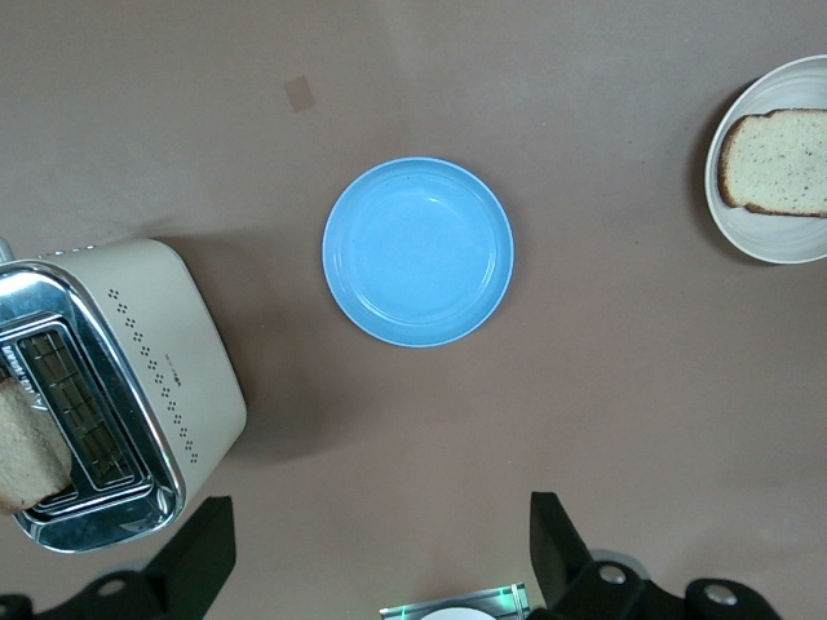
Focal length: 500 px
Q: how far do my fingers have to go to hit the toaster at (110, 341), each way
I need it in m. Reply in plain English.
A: To get to the toaster: 0.23 m left, 0.02 m up and 0.22 m forward.
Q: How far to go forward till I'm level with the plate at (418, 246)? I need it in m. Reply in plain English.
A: Close to 0.38 m.
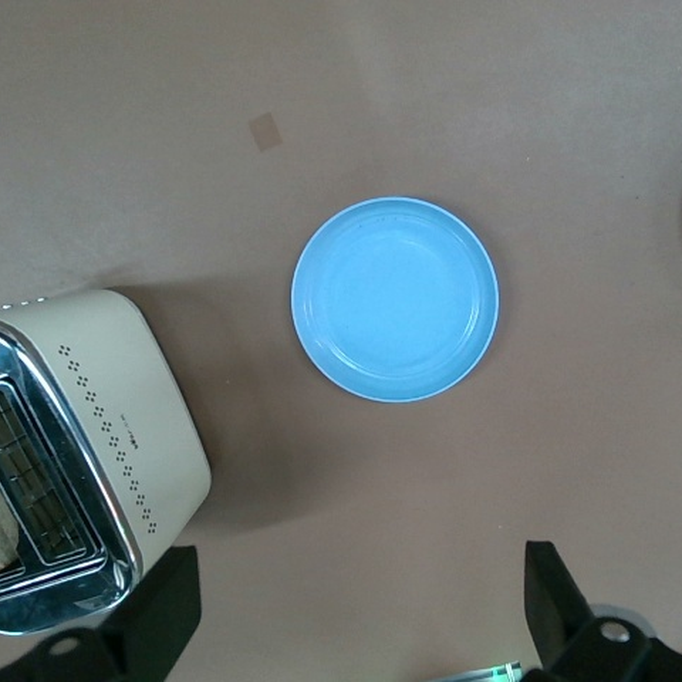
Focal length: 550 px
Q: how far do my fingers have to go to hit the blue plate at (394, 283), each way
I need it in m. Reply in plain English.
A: To get to the blue plate: 0.00 m right, 0.09 m up and 0.38 m forward.
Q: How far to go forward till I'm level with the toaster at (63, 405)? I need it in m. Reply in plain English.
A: Close to 0.23 m.
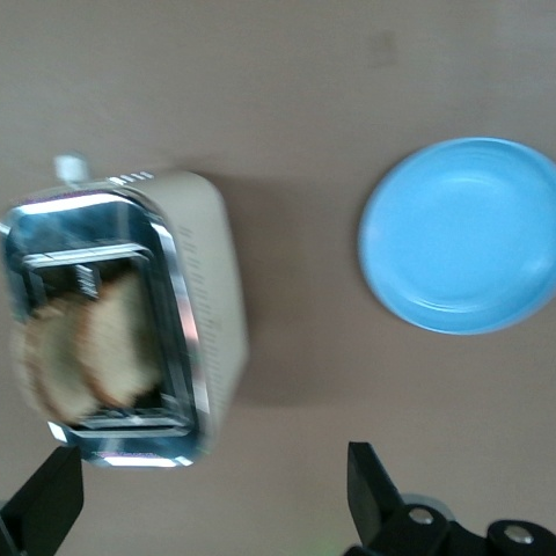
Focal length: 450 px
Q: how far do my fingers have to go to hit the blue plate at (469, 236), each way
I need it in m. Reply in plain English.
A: To get to the blue plate: 0.24 m right, 0.08 m up and 0.30 m forward.
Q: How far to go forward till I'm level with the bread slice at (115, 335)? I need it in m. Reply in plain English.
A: Close to 0.18 m.
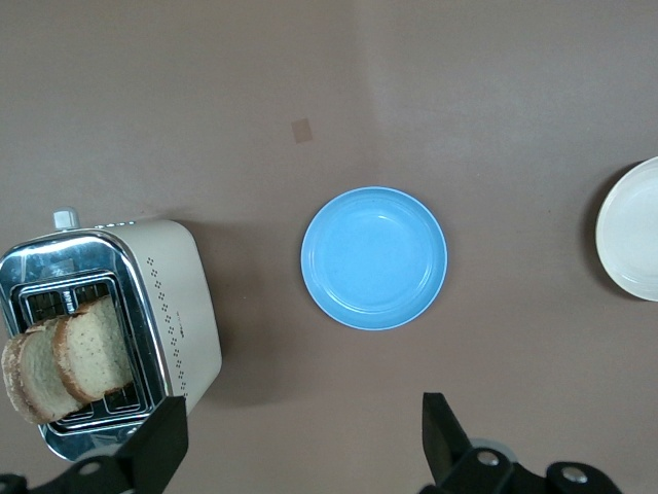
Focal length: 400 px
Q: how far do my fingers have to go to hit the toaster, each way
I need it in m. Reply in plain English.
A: To get to the toaster: 0.19 m left, 0.03 m up and 0.25 m forward.
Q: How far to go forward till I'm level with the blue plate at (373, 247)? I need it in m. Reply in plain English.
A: Close to 0.40 m.
